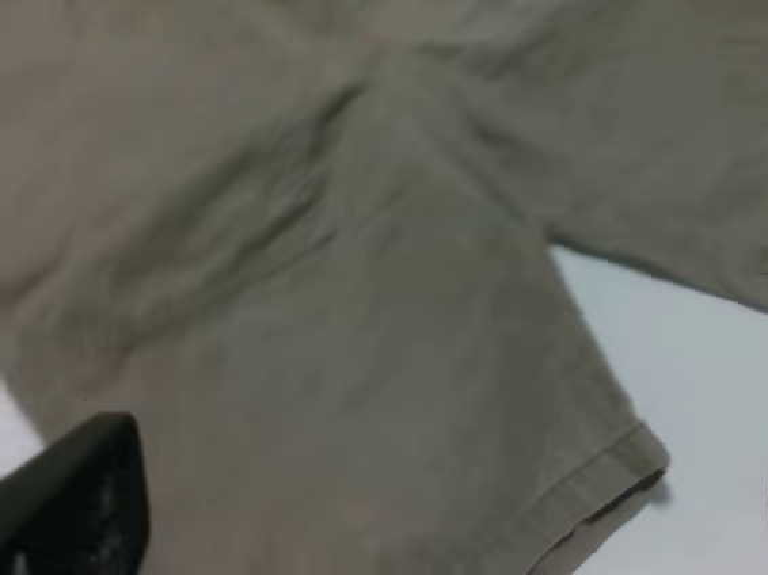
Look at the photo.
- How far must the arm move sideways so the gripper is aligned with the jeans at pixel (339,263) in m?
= left: 0.048
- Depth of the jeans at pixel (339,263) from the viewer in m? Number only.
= 0.400
